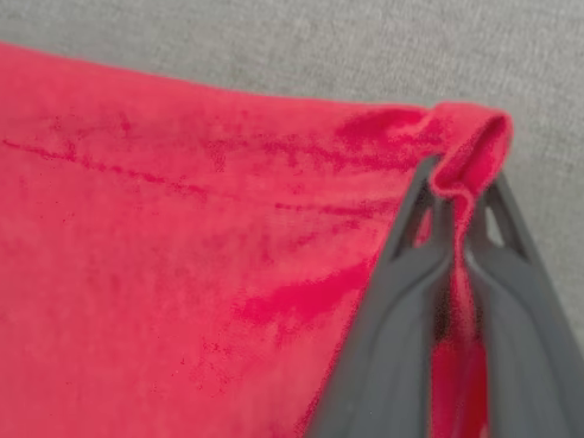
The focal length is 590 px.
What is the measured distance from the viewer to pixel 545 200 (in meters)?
0.188

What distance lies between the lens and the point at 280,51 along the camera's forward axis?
0.221 m

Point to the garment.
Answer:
(50, 286)

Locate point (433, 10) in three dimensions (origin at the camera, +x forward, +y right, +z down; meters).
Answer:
(0.212, 0.053, -0.080)

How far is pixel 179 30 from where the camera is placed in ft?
0.761

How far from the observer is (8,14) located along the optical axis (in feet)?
0.817

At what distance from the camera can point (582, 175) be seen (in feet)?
0.614

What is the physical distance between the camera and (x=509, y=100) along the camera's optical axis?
0.197 metres

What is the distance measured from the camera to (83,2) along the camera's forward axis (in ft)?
0.799

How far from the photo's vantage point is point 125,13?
23.9 cm
